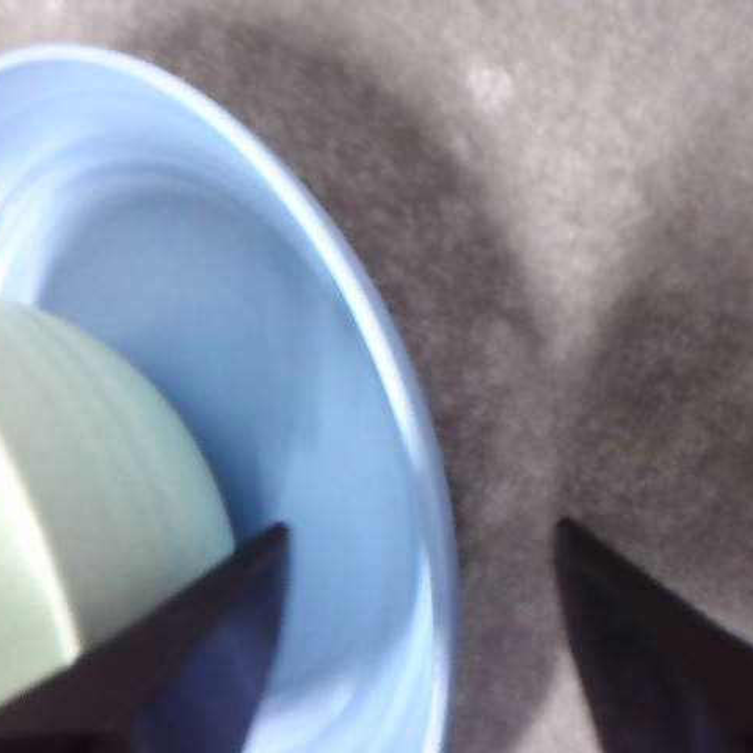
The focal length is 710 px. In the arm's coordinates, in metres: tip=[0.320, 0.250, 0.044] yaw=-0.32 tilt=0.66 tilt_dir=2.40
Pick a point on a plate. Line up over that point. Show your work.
Plate: at (217, 312)
Going straight down, the gripper lands at: (424, 544)
Gap right in the picture ~ -0.058 m
Gap up in the picture ~ 0.038 m
Picture right, in the arm's axes = (cos(yaw), sin(yaw)) = (cos(-0.32), sin(-0.32)) = (0.949, -0.315)
Picture up, in the arm's axes = (-sin(yaw), cos(yaw)) = (0.315, 0.949)
Move = gap right * picture right + gap up * picture up = -0.058 * (0.949, -0.315) + 0.038 * (0.315, 0.949) = (-0.043, 0.054) m
Target = tip + move = (0.320, 0.250) + (-0.043, 0.054) = (0.277, 0.304) m
Length of the move = sqrt((-0.043)**2 + 0.054**2) = 0.069 m
Lined up already (within 0.02 m)? 0.069 >= 0.02, so no
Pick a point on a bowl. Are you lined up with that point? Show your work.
Bowl: at (14, 485)
Going straight down, the gripper lands at: (424, 544)
Gap right in the picture ~ -0.034 m
Gap up in the picture ~ 0.015 m
Picture right, in the arm's axes = (cos(yaw), sin(yaw)) = (cos(-0.32), sin(-0.32)) = (0.949, -0.315)
Picture up, in the arm's axes = (-sin(yaw), cos(yaw)) = (0.315, 0.949)
Move = gap right * picture right + gap up * picture up = -0.034 * (0.949, -0.315) + 0.015 * (0.315, 0.949) = (-0.028, 0.025) m
Target = tip + move = (0.320, 0.250) + (-0.028, 0.025) = (0.292, 0.275) m
Length of the move = sqrt((-0.028)**2 + 0.025**2) = 0.038 m
Lined up (within 0.02 m)? 0.038 >= 0.02, so no
